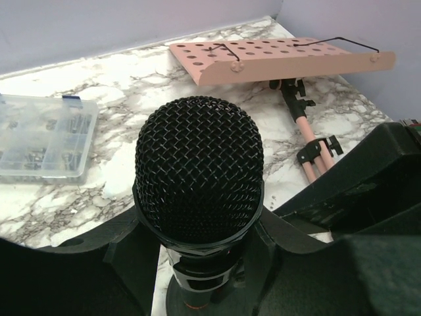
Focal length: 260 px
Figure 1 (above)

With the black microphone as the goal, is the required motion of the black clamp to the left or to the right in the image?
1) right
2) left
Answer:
2
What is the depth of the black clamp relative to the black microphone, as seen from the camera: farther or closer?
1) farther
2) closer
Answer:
1
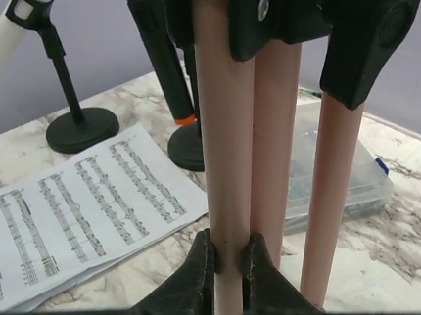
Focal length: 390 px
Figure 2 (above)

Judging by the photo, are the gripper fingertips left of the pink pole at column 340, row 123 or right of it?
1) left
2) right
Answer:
1
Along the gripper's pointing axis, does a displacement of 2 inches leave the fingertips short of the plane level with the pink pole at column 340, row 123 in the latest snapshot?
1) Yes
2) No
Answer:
2
